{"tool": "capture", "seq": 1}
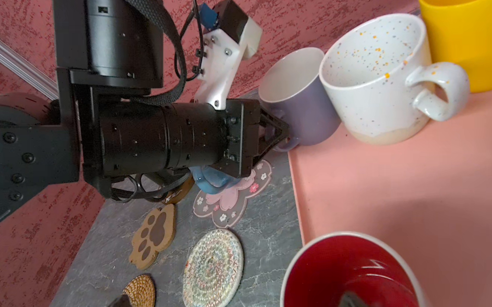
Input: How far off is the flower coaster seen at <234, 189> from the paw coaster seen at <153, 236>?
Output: Straight line: 186 mm.
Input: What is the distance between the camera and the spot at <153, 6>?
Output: Close to 171 mm.
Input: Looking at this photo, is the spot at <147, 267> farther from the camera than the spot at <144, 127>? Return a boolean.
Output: True
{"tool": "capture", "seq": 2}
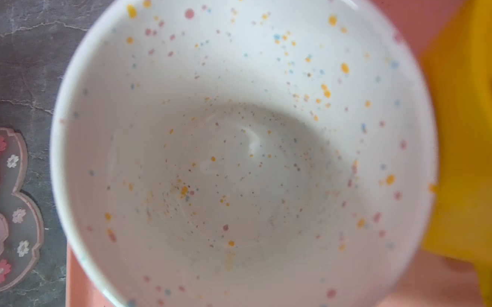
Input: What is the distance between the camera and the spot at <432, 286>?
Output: Looks like 128 mm.
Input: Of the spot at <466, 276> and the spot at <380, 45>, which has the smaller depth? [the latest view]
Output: Pretty sure it's the spot at <380, 45>.
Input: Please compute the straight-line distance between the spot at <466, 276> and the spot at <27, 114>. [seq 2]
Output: Roughly 308 mm.
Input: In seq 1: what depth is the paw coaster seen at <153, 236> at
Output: I'd estimate 451 mm.
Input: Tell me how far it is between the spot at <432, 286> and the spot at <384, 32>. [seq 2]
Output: Close to 125 mm.
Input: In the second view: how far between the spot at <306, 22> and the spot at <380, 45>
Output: 21 mm
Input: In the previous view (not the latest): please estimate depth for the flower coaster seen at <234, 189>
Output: Roughly 397 mm from the viewpoint.
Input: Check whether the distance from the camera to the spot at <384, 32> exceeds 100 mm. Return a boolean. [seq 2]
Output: False
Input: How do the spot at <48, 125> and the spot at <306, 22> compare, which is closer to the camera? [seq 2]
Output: The spot at <306, 22>, I think.
